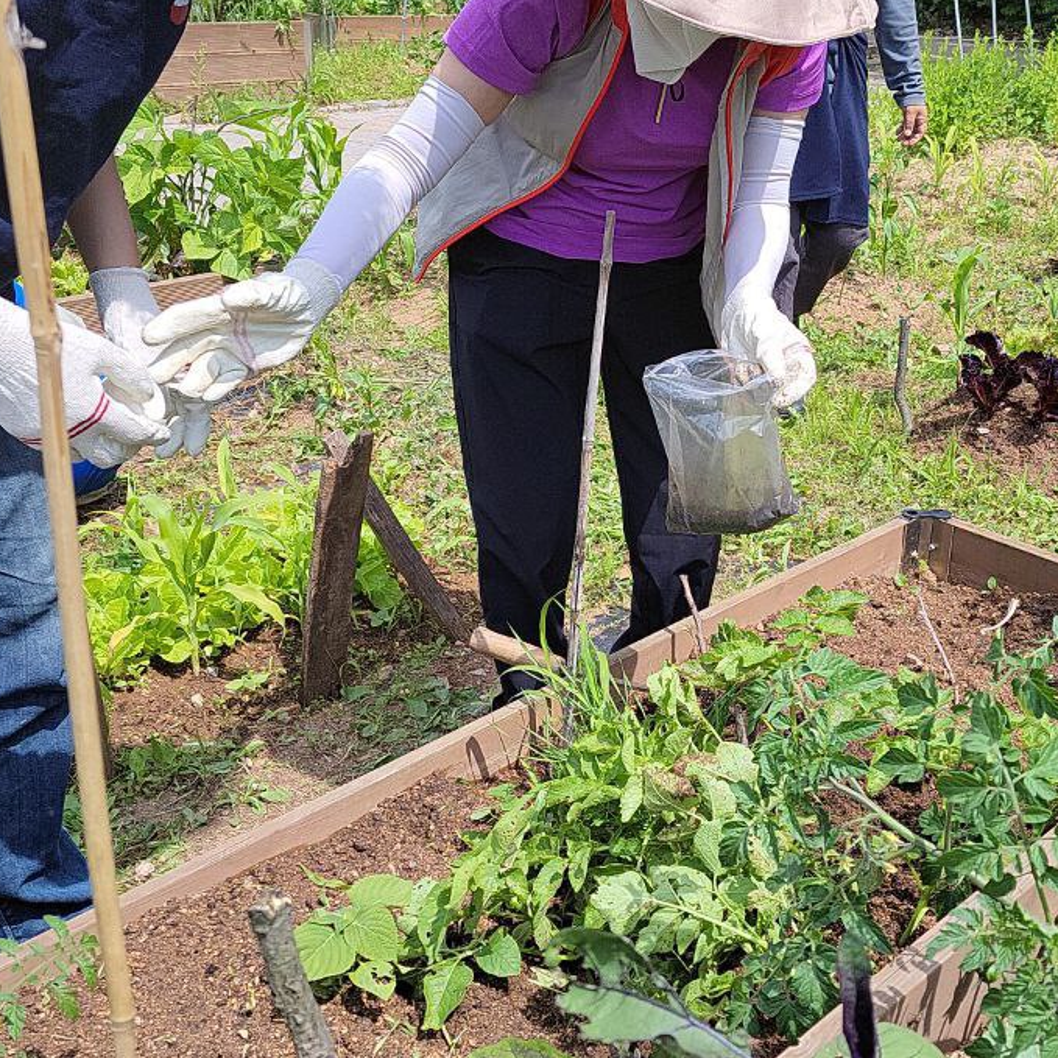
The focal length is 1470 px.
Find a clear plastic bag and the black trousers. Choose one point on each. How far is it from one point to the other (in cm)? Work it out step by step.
Clear plastic bag: at (720, 443), depth: about 206.9 cm
Black trousers: at (546, 421), depth: about 245.9 cm
Gap across the image: about 29.5 cm
Depth gap = 245.9 - 206.9 = 39.0 cm
Total distance = sqrt(gap across the image^2 + depth gap^2) = sqrt(29.5^2 + 39.0^2) = 48.9 cm
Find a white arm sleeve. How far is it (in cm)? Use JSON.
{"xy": [391, 181], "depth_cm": 207.6}
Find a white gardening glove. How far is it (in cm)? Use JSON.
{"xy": [320, 265], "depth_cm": 201.4}
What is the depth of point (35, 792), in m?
2.15
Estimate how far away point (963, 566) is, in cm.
279.1
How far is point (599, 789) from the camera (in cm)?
190.2
